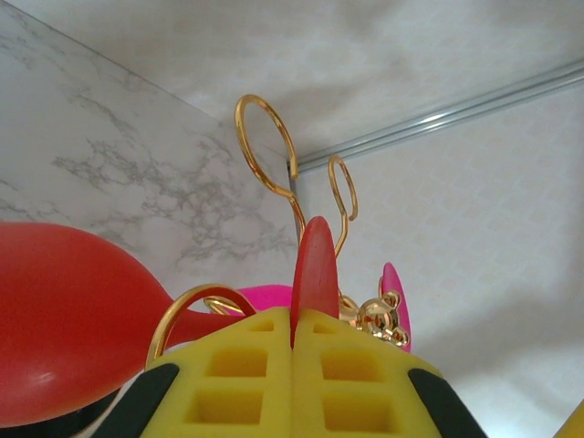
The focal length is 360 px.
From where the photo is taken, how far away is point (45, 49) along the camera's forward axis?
404mm

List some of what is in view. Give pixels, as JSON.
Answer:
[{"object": "red wine glass", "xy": [73, 319]}]

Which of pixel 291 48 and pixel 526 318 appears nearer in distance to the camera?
pixel 291 48

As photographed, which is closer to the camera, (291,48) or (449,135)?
(291,48)

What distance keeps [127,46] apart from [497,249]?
28.48 inches

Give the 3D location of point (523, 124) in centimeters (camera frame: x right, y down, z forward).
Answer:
(46.2, -18.5, 70.3)

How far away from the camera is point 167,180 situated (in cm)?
52.6

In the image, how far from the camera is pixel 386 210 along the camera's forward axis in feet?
2.69

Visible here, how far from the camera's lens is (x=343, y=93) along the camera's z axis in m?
0.64

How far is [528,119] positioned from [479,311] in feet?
1.28

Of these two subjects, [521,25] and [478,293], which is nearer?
[521,25]

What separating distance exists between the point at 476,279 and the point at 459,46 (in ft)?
1.43

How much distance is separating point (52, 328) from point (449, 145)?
0.80 meters

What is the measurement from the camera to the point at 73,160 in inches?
15.88

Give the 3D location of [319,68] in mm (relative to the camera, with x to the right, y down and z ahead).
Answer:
(46, -235, 563)

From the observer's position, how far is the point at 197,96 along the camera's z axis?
0.59m

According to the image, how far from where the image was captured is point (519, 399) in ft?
2.13

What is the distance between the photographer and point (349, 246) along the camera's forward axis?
85.3 cm
